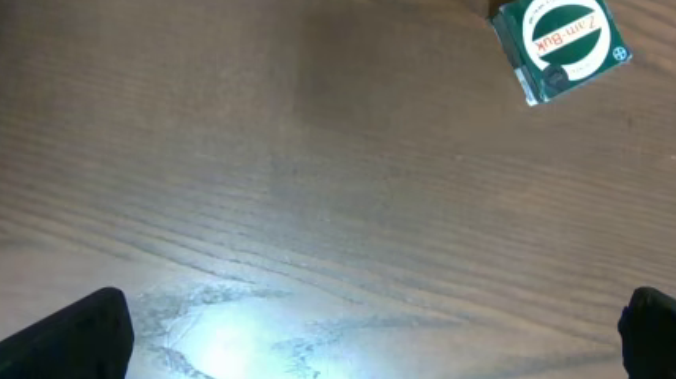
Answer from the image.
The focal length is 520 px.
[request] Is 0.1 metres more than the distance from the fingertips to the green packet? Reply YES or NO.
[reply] NO
